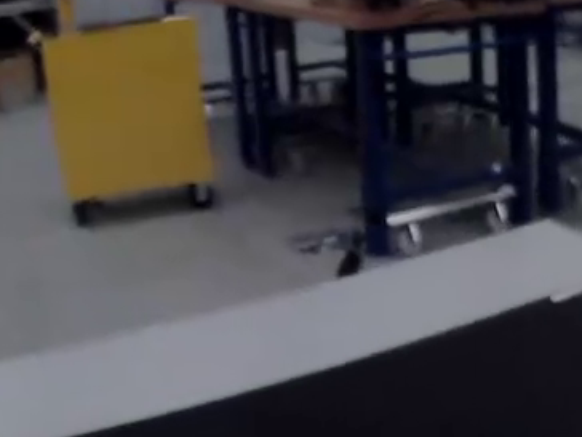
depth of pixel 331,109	5.1 meters
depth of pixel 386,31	3.4 meters
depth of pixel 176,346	1.1 meters
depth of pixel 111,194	4.2 meters
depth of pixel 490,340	1.0 meters
